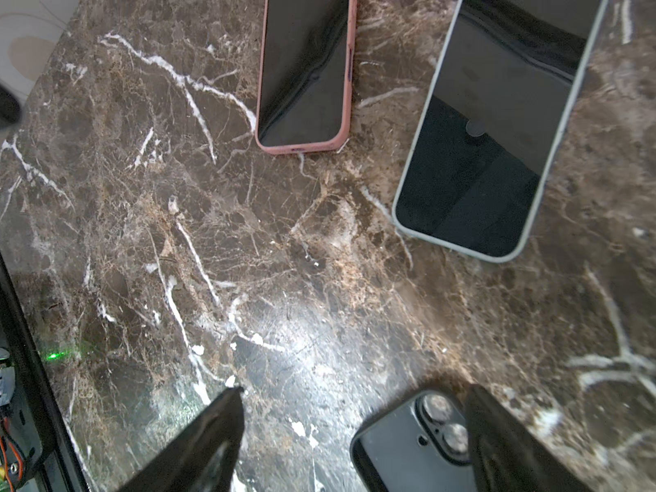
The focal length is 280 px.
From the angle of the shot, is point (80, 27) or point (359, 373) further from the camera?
point (80, 27)

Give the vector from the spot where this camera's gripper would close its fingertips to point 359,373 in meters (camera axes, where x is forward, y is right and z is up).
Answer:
(0.082, 0.013, -0.027)

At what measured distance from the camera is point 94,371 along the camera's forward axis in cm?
28.7

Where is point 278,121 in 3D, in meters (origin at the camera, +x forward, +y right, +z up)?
(0.206, -0.035, 0.085)

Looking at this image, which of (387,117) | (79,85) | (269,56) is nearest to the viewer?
(387,117)

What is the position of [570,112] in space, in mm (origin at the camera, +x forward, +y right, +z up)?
(137, 133, 68)

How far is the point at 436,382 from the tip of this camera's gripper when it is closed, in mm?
87

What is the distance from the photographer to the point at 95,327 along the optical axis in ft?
0.955

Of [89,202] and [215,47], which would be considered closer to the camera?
[215,47]

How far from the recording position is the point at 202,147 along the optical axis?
25.1 centimetres

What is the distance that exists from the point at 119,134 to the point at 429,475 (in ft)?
1.255

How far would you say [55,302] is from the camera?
32.3 cm

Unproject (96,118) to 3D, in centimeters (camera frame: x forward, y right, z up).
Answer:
(32.0, -24.6, 12.9)

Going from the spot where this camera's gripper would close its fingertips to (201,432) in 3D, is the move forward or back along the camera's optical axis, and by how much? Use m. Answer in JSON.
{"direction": "back", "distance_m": 0.018}

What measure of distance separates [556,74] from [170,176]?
0.294 m

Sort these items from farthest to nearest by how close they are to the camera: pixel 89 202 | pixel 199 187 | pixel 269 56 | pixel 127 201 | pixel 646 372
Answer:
pixel 89 202 → pixel 127 201 → pixel 199 187 → pixel 269 56 → pixel 646 372

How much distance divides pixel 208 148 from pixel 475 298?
0.235m

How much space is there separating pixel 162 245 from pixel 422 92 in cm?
24.4

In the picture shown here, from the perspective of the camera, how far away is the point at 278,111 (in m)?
0.207

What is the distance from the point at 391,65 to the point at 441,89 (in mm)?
44

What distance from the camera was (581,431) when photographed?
0.411ft

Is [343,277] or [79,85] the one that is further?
[79,85]

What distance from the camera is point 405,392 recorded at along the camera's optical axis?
0.536 feet

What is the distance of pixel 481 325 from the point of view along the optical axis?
0.148 meters

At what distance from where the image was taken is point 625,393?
0.119 m

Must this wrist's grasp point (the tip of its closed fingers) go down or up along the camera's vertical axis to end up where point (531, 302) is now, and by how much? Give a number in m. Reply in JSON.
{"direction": "up", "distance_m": 0.021}

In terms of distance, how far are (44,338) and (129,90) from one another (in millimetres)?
263
